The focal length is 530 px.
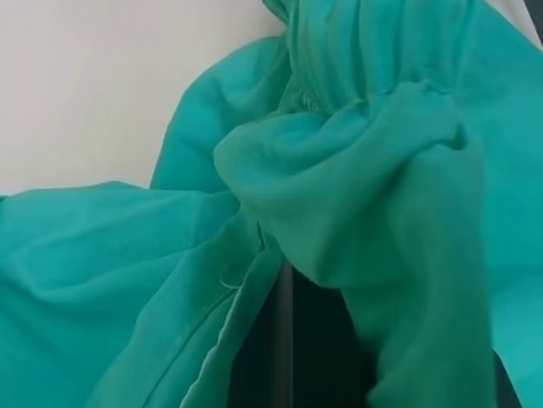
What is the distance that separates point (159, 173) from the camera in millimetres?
164

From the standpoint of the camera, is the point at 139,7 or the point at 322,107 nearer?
the point at 322,107

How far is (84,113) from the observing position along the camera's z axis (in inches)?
10.56

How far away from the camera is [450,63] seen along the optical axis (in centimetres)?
7.3

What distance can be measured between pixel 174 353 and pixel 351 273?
4.8 centimetres

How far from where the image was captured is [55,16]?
0.315 meters

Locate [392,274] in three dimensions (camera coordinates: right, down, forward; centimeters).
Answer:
(1.4, 0.8, 6.2)

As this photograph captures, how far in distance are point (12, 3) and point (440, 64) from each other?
0.325 metres

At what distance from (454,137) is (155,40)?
0.266 m

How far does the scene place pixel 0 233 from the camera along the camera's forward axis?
0.160 metres

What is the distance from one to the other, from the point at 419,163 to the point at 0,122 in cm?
25.8

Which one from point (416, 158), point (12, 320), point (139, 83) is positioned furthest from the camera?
point (139, 83)

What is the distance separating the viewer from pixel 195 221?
133 mm

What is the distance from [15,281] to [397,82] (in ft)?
0.392

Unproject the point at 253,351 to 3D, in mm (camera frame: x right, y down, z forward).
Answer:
(-2, 18, 65)

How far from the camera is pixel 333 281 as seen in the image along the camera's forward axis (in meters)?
0.065

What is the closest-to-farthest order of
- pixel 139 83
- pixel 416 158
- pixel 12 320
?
1. pixel 416 158
2. pixel 12 320
3. pixel 139 83

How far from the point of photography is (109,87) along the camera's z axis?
27.8cm

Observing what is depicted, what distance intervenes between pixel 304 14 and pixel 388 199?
0.116 ft

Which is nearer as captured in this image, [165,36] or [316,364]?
[316,364]

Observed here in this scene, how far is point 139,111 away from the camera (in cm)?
26.7

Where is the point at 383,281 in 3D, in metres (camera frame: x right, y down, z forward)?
(0.013, 0.009, 0.063)

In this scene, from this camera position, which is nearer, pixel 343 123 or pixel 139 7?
pixel 343 123
